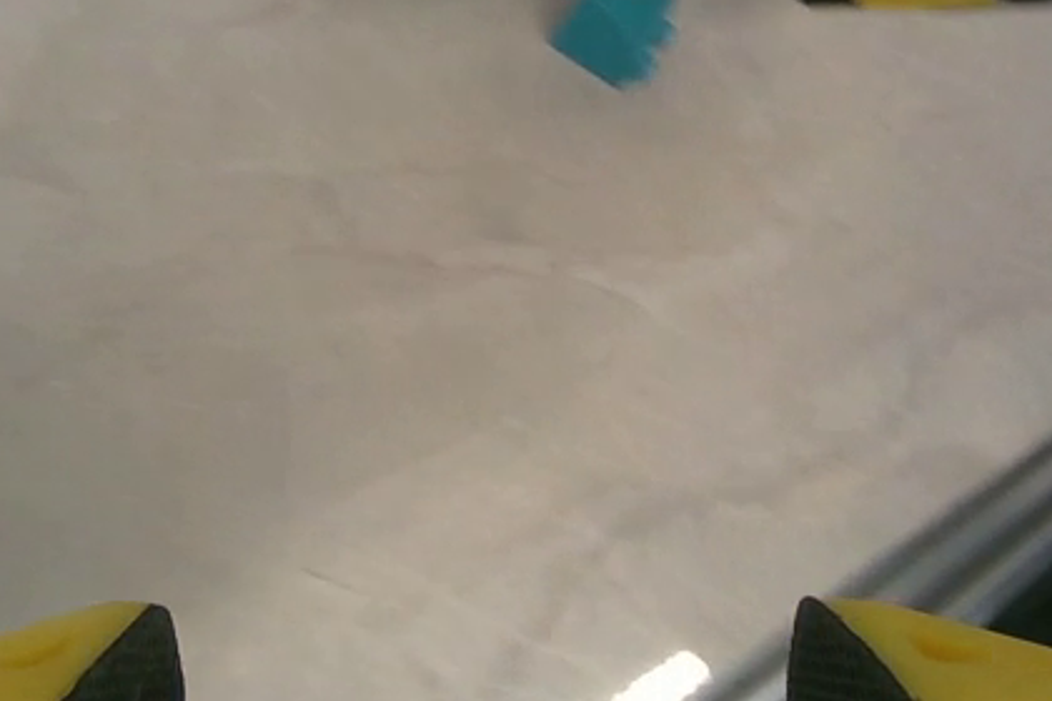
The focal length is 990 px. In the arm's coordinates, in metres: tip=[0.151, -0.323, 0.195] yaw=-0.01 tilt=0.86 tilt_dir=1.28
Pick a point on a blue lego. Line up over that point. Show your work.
Blue lego: at (617, 28)
Where the gripper would land: (269, 652)
Error right in the image ~ 0.092 m
Error up in the image ~ 0.184 m
Image right, in the arm's axes = (cos(yaw), sin(yaw)) = (cos(-0.01), sin(-0.01)) = (1.000, -0.010)
Image up, in the arm's axes = (-sin(yaw), cos(yaw)) = (0.010, 1.000)
Move = error right * image right + error up * image up = 0.092 * (1.000, -0.010) + 0.184 * (0.010, 1.000) = (0.094, 0.183) m
Target = tip + move = (0.151, -0.323) + (0.094, 0.183) = (0.245, -0.140) m
Distance to move = sqrt(0.094**2 + 0.183**2) = 0.206 m
Lined up to begin with (within 0.02 m)? 0.206 >= 0.02, so no
